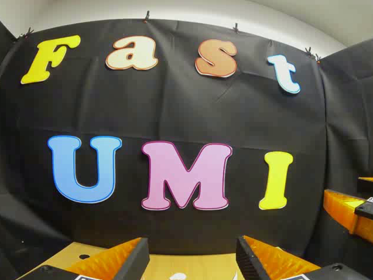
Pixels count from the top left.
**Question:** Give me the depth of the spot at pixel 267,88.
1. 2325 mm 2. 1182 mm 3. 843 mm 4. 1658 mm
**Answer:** 3

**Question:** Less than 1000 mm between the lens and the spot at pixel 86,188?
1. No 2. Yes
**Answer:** 2

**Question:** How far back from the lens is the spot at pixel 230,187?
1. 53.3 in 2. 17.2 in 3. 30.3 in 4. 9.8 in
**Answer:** 3

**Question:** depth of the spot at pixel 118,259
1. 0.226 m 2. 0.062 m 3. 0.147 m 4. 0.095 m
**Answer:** 4

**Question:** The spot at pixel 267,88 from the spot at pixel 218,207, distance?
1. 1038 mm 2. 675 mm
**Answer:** 2

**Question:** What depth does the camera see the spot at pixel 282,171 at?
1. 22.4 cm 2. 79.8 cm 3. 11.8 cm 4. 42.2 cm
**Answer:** 2

